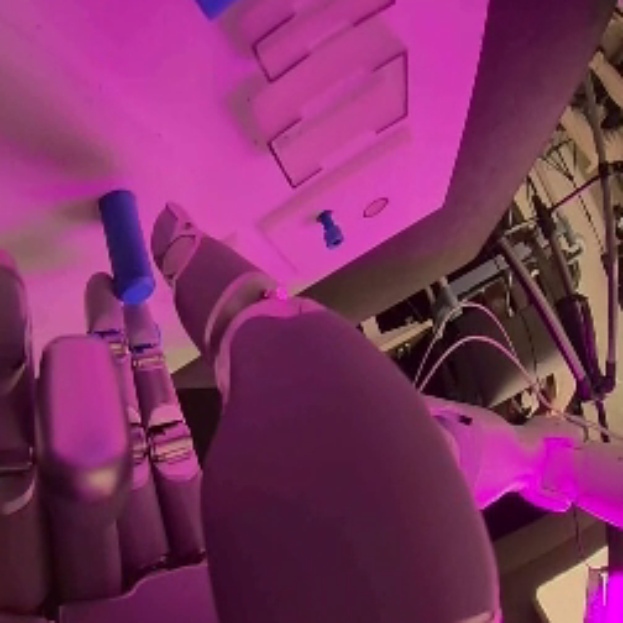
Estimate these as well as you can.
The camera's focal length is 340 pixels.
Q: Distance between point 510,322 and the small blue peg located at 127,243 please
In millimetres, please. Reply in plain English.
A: The estimated distance from the small blue peg located at 127,243 to point 510,322 is 1642 millimetres.
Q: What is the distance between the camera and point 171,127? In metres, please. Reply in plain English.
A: Point 171,127 is at a depth of 0.124 metres.
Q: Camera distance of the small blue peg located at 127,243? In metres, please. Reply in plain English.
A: In this image, the depth of the small blue peg located at 127,243 is roughly 0.114 metres.
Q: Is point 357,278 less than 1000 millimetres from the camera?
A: yes
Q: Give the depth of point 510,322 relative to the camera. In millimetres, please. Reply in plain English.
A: Point 510,322 lies at roughly 1426 millimetres from the camera.
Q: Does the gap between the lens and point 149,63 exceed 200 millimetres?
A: no
